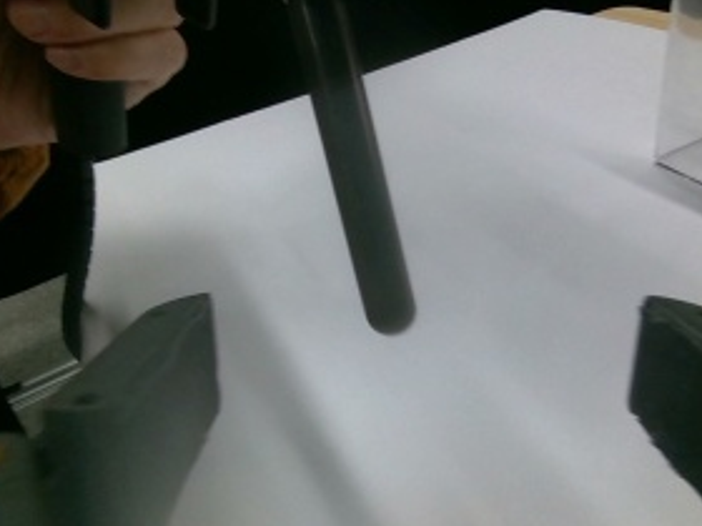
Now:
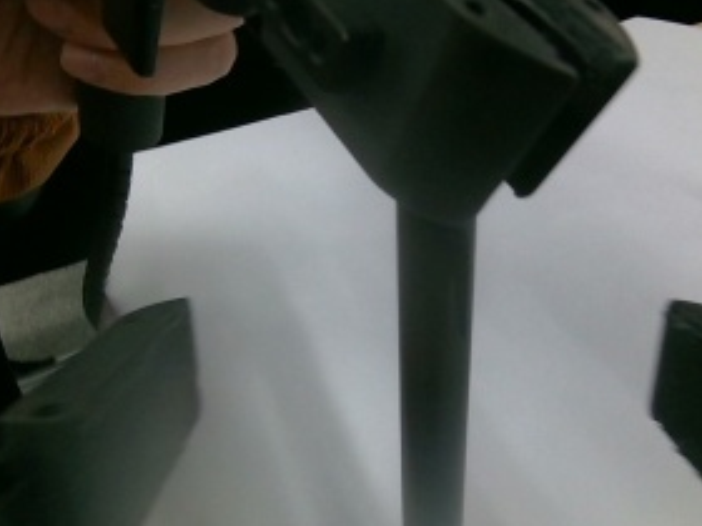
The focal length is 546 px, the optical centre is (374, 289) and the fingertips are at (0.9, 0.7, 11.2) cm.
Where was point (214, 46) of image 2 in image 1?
[166, 36]
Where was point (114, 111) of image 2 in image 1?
[87, 114]
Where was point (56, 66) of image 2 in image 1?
[37, 82]
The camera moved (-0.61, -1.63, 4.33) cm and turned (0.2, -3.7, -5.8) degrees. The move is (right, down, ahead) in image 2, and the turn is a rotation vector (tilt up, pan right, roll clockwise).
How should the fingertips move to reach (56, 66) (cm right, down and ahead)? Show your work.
Match in image 1: (37, 82)
Lens distortion: small
With the camera's turn undone = (37, 82) rotated by (-0.2, 3.7, 5.8) degrees = (106, 61)
Shift in x = 106 − 56 = 50 px
Pixels from centre = 106 − 374 = -268 px
Depth = (focal length × move right − pixels from centre × move ahead) / shift = (546 × (-0.61) − (-268) × 4.33) / 50 = (-333.06 − (-1160.44)) / 50 = 827.38 / 50 = 16.5 cm
Right of the camera = (x − centre x) × depth / focal length = (56 − 374) × 16.5 / 546 = -9.6 cm
Down from the camera = (y − centre y) × depth / focal length = (66 − 289) × 16.5 / 546 = -6.7 cm
Offset = (right, down, depth) − fingertips = (-9.6, -6.7, 16.5) − (0.9, 0.7, 11.2) = (-10.5, -7.4, 5.3) cm
Is that point where the fingertips would close? no
